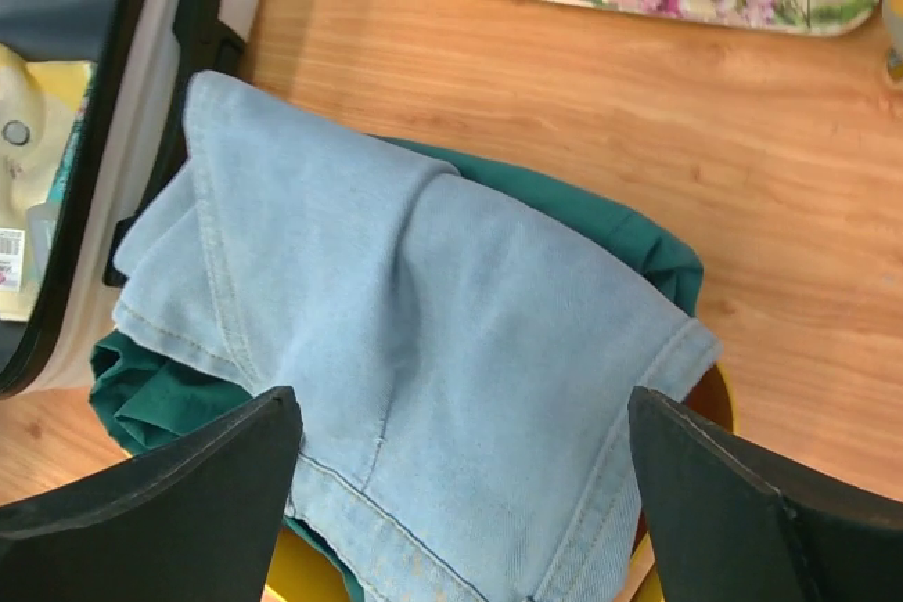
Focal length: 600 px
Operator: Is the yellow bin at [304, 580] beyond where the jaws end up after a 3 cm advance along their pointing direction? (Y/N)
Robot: N
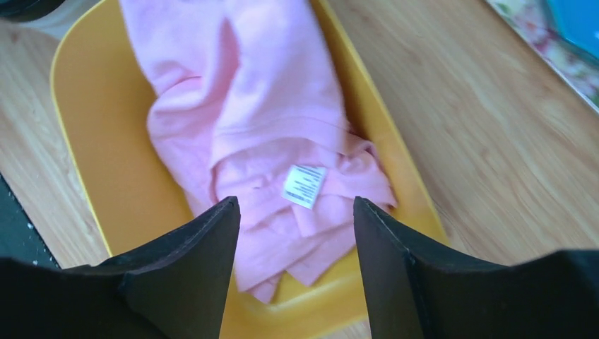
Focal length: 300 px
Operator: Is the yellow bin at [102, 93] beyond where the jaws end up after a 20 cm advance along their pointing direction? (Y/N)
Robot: N
